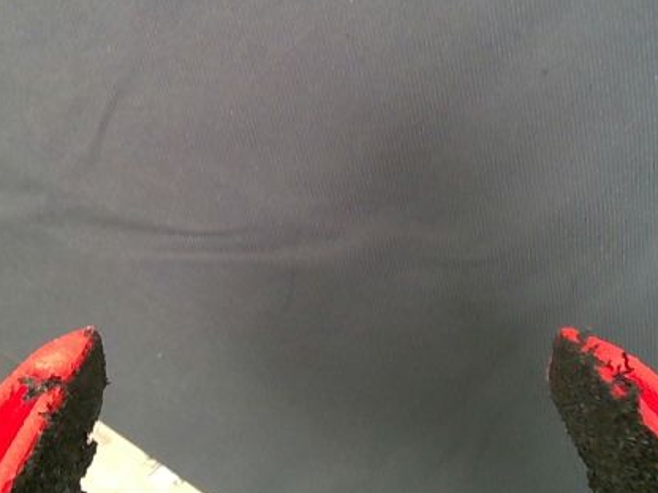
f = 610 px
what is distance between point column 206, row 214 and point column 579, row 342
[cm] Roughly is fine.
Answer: 13
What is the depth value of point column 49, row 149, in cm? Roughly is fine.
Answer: 18
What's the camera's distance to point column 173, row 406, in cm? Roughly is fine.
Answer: 22
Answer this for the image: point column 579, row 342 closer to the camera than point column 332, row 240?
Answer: yes
